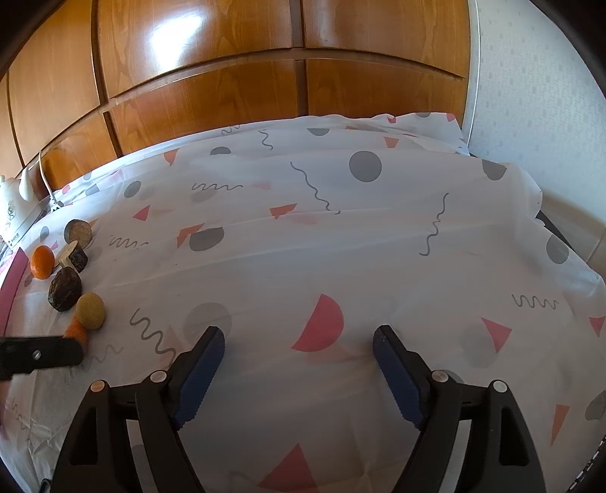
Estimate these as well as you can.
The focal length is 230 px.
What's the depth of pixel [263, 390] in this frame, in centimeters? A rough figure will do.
10 cm
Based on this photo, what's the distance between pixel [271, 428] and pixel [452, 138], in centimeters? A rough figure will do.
43 cm
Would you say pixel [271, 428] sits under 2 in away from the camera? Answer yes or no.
No
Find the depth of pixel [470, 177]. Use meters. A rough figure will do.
0.16 m
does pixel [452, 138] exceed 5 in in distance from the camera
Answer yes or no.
Yes
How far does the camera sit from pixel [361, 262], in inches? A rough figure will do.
6 in
